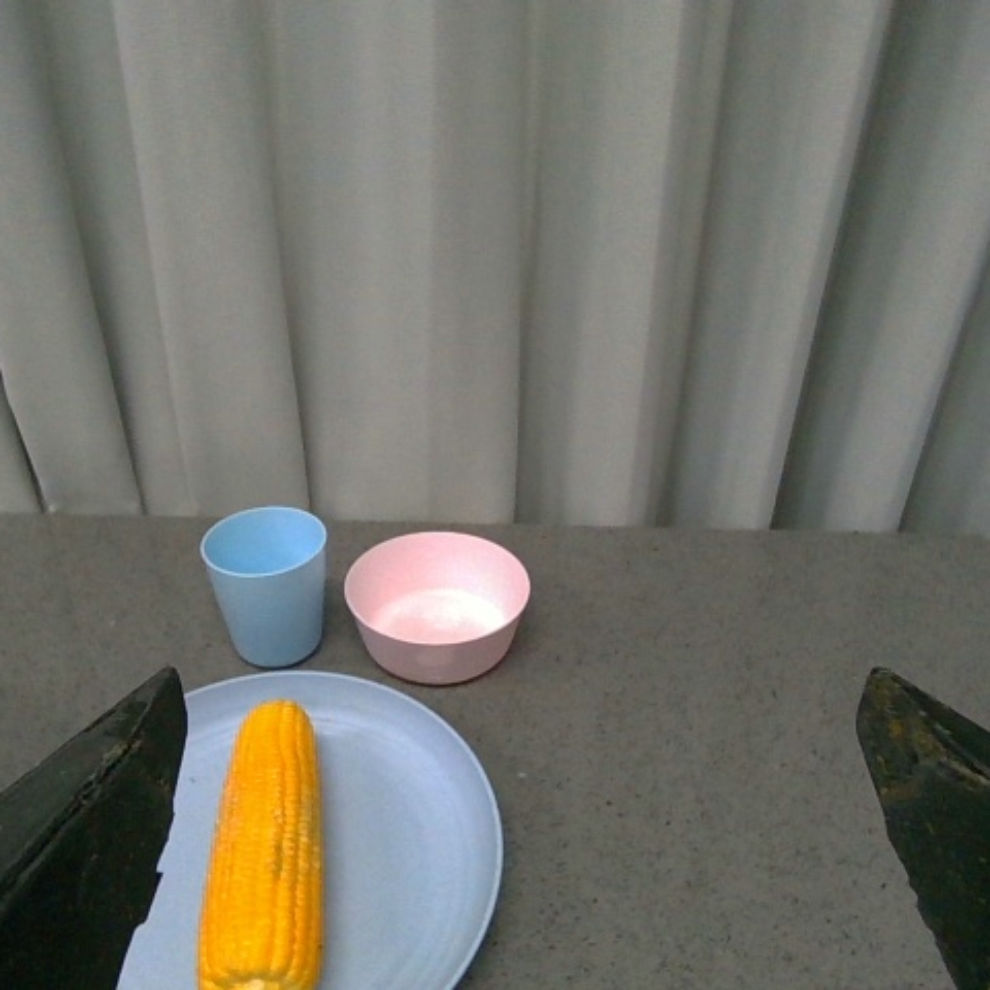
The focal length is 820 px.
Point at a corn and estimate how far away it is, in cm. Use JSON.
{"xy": [260, 918], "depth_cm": 32.3}
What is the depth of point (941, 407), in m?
0.638
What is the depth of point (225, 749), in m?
0.448
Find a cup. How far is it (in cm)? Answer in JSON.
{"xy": [265, 555], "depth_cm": 54.6}
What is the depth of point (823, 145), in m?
0.524
